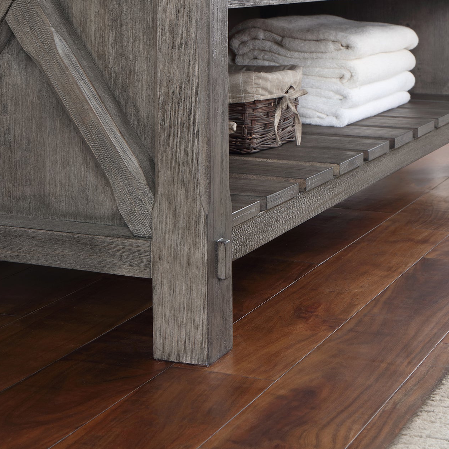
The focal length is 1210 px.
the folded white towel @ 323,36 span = 0.4 m.
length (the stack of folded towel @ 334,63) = 0.4 m.
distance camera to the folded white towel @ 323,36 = 2.2 m.
